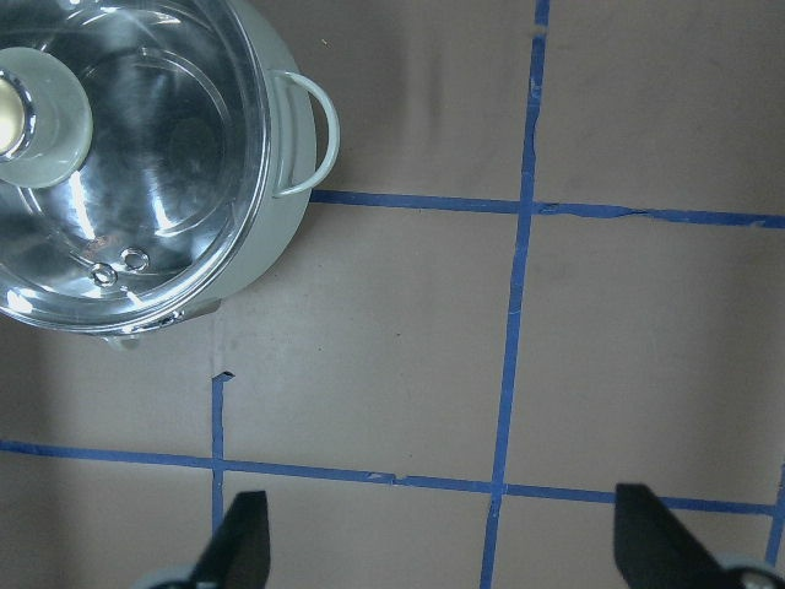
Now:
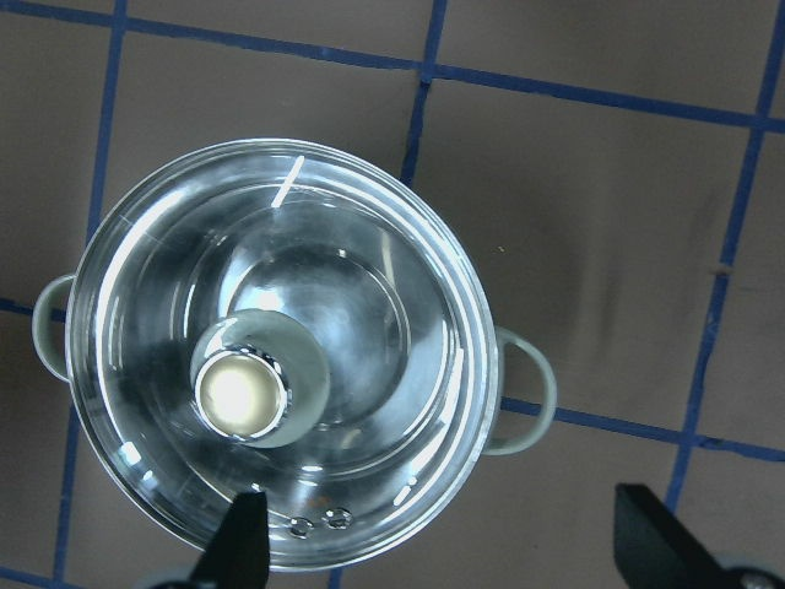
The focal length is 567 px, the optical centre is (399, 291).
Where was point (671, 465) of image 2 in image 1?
[514, 235]
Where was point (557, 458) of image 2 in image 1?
[407, 244]
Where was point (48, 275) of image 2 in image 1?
out of view
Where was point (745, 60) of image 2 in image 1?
out of view
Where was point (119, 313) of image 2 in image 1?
out of view
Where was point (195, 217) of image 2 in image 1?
out of view
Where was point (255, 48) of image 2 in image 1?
out of view
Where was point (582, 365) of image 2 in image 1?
[417, 148]
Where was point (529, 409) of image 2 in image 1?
[373, 200]
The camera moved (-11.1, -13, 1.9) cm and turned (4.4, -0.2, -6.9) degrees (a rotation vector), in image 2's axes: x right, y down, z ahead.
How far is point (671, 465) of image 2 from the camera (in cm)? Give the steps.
Same point in image 1: (514, 235)
Lens distortion: small
With the camera's turn undone = (514, 235) rotated by (-4.4, 0.2, 6.9) degrees = (519, 293)
Parallax in y = 293 - 465 = -172 px
Pixels from centre = 293 - 291 = 2 px
Depth = (focal length * move down - pixels from centre * move ahead) / parallax = (567 * (-13) - 2 * 1.9) / (-172) = (-7371 - 3.8) / (-172) = -7374.8 / (-172) = 42.9 cm
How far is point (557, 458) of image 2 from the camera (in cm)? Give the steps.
Same point in image 1: (407, 244)
Lens distortion: small
With the camera's turn undone = (407, 244) rotated by (-4.4, 0.2, 6.9) degrees = (412, 289)
Parallax in y = 289 - 458 = -169 px
Pixels from centre = 289 - 291 = -2 px
Depth = (focal length * move down - pixels from centre * move ahead) / parallax = (567 * (-13) - (-2) * 1.9) / (-169) = (-7371 - (-3.8)) / (-169) = -7367.2 / (-169) = 43.6 cm
